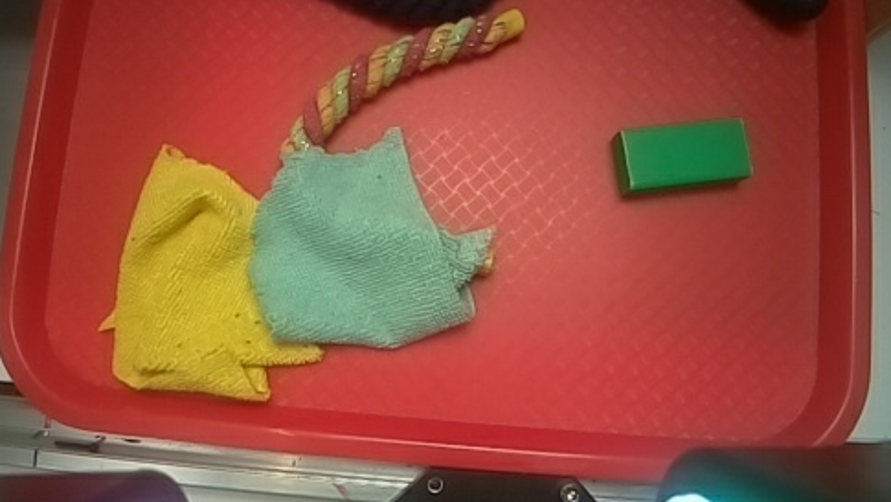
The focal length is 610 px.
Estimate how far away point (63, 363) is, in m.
0.289
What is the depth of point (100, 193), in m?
0.297
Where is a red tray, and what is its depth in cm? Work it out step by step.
Position in the image: (735, 348)
Edges: (23, 123), (867, 191)
Apparent span = sqrt((867 - 23)^2 + (191 - 123)^2) = 847 px
True span ≈ 41.0 cm
Distance = focal length * true span / apparent span = 610 * 41.0 / 847 = 29.5 cm
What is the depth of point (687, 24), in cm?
30.0
